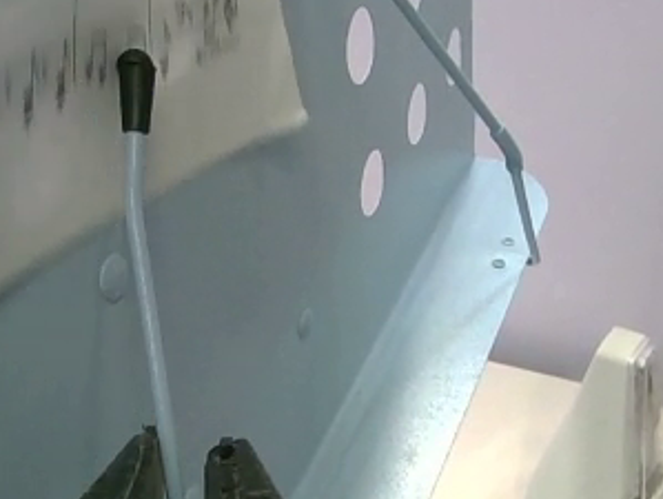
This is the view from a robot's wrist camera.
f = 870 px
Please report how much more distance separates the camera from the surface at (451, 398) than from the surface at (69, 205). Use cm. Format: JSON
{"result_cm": 14.1}
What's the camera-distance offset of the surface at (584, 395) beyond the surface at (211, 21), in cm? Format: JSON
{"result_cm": 50.2}
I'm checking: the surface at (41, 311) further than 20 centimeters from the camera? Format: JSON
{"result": false}
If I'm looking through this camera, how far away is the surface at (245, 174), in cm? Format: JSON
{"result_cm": 18.7}
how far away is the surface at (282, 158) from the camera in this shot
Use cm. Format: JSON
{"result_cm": 20.4}
